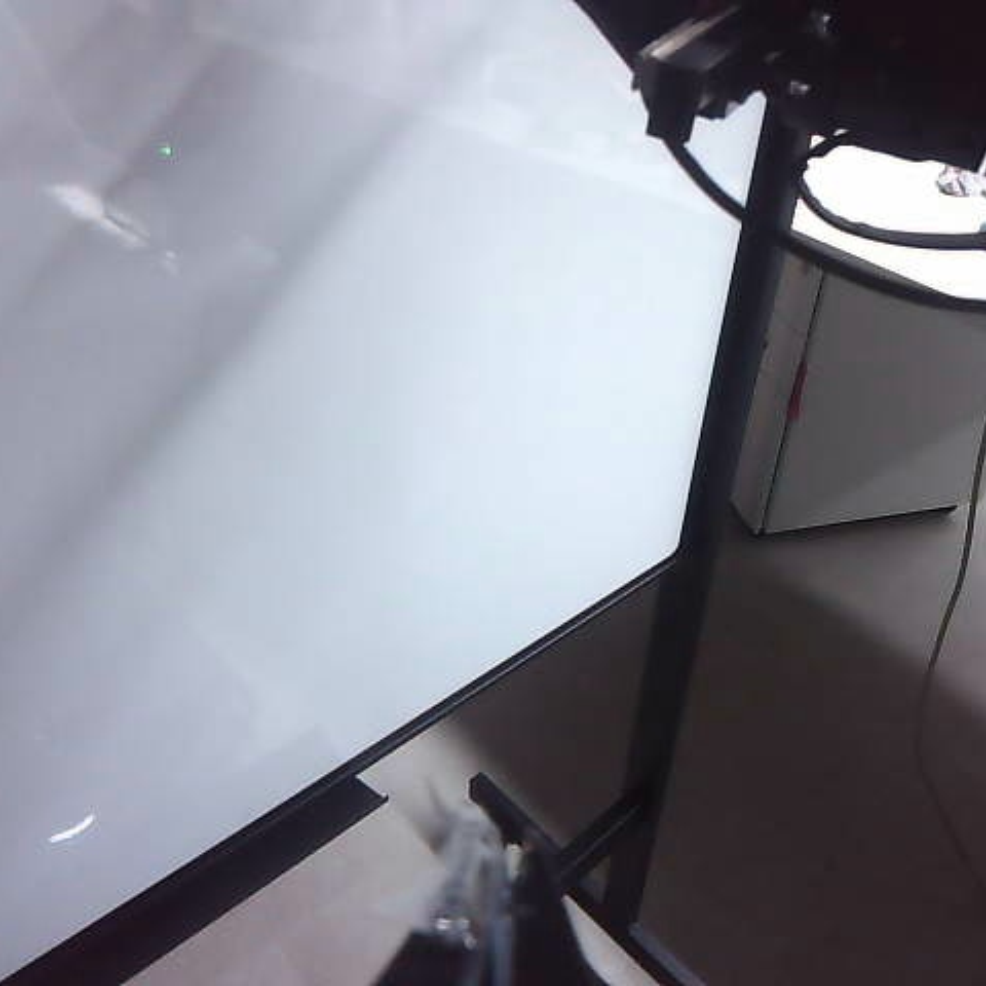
**Relative to the gripper, how far over to the left or right is the whiteboard seen at [323, 298]? A rough figure will do. Don't use digits.**
left by eleven centimetres

**How much does the wrist need to advance for the fingertips to be even with the whiteboard seen at [323, 298]? A rough figure will do. Don't use digits.**
thirty-three centimetres

